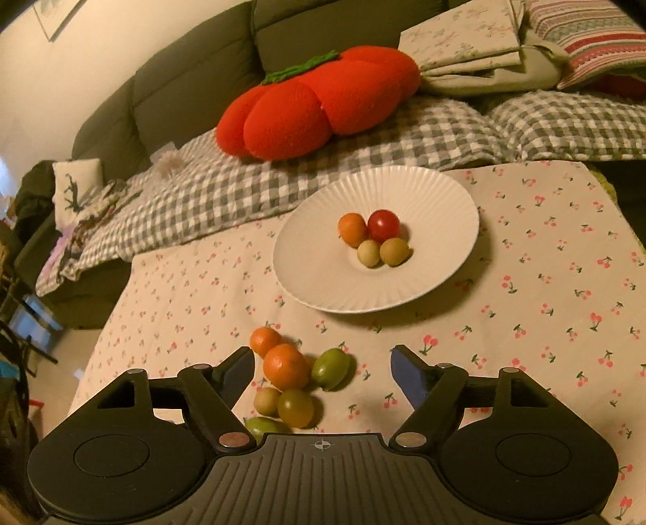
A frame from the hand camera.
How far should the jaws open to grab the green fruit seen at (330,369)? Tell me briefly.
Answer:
It measures about 0.034m.
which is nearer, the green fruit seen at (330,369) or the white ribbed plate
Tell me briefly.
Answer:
It looks like the green fruit is nearer.
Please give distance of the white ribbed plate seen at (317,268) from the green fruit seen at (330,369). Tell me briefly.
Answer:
approx 0.116m
